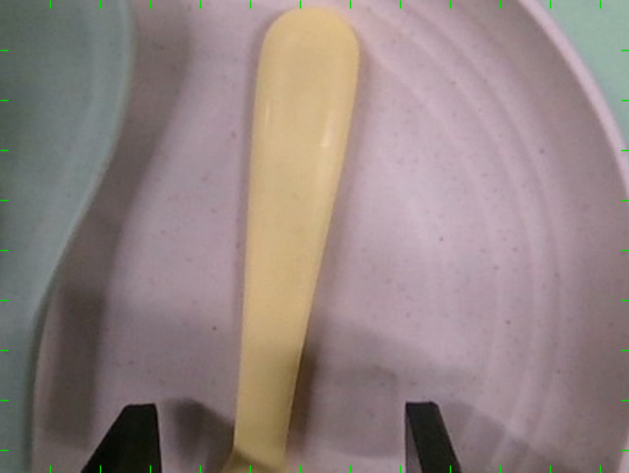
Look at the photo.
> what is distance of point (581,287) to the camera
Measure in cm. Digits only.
15.5
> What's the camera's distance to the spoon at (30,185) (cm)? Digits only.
15.0
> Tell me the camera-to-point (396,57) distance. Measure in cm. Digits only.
15.6
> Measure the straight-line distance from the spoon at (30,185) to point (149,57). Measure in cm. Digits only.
3.9
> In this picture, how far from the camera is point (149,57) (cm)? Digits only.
15.8
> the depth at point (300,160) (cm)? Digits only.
15.3
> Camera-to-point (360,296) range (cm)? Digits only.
16.5
